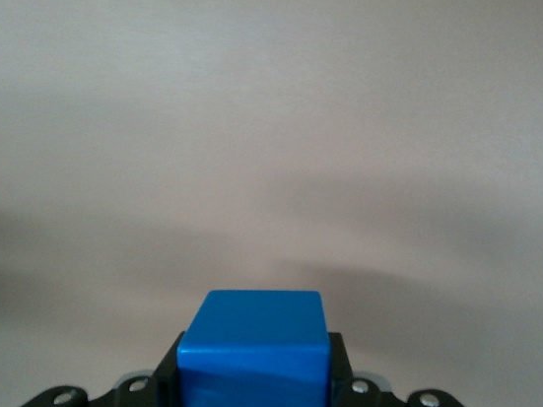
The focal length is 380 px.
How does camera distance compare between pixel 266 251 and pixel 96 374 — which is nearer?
pixel 266 251

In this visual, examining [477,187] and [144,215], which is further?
[144,215]

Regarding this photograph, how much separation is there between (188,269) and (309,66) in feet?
0.53

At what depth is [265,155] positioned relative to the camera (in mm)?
251

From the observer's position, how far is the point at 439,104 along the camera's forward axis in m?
0.23

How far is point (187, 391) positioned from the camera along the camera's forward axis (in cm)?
12.4

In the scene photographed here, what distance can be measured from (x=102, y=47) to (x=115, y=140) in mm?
59

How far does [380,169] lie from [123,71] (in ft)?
0.58

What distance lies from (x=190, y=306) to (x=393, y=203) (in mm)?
162

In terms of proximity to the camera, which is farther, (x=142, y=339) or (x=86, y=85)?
(x=142, y=339)

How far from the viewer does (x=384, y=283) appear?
256 mm

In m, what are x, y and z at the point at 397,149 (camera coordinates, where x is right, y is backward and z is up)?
(0.080, -0.238, 0.034)

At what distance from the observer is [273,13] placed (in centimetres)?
23.3

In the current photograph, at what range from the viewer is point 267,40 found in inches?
9.31

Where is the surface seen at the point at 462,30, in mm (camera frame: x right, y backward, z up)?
(112, -220, 102)

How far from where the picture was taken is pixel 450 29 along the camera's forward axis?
0.22 meters

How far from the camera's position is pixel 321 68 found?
0.23 metres

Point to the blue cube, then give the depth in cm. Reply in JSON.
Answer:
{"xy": [254, 366], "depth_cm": 12.5}
